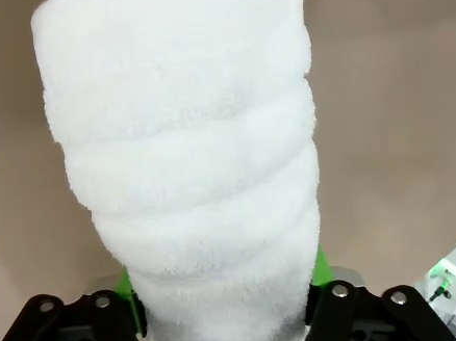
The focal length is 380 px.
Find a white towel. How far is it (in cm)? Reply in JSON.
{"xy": [174, 57], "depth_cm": 7.8}
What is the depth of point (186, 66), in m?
0.08
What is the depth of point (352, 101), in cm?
20.1
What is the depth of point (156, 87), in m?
0.08
